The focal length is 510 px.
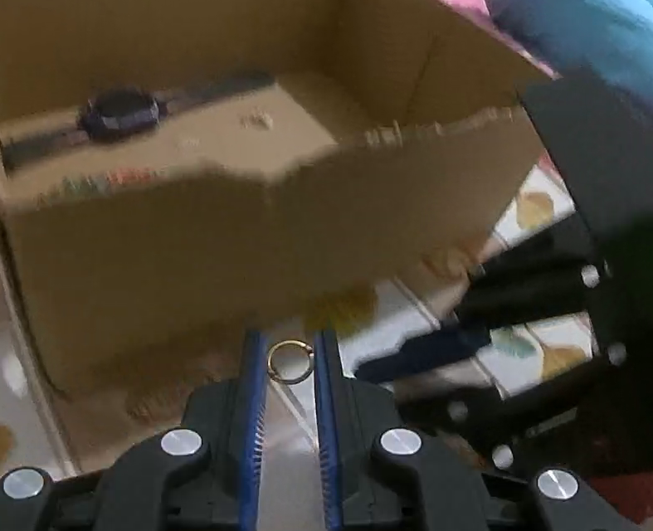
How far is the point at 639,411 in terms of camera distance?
0.14 m

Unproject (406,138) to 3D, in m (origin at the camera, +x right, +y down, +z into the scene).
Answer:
(0.030, -0.047, 0.183)

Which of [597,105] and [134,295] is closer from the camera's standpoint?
[597,105]

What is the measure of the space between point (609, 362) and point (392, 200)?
11.1 centimetres

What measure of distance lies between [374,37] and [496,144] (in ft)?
0.61

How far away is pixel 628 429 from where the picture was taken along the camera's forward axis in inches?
5.42

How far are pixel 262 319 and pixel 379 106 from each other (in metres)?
0.23

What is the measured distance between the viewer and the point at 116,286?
151 millimetres

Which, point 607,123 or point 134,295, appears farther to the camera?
point 134,295

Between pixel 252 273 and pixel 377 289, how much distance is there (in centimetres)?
10.5

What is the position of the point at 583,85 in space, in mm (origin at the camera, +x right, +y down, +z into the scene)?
(80, -53, 135)

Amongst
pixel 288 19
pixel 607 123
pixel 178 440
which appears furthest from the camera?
pixel 288 19

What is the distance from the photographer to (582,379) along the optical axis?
0.519ft

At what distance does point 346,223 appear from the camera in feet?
0.68

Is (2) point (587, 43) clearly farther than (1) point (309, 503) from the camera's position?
Yes

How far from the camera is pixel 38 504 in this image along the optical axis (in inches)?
2.40

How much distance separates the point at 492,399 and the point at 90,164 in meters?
0.25

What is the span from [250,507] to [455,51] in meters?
0.33

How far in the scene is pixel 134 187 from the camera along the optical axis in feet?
0.41

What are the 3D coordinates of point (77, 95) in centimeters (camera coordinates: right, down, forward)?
(-17.0, -11.5, 30.6)

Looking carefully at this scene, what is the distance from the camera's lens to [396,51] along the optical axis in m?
0.36

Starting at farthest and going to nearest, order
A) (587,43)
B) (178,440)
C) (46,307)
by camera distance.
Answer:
(587,43)
(46,307)
(178,440)

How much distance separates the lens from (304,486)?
0.644 ft
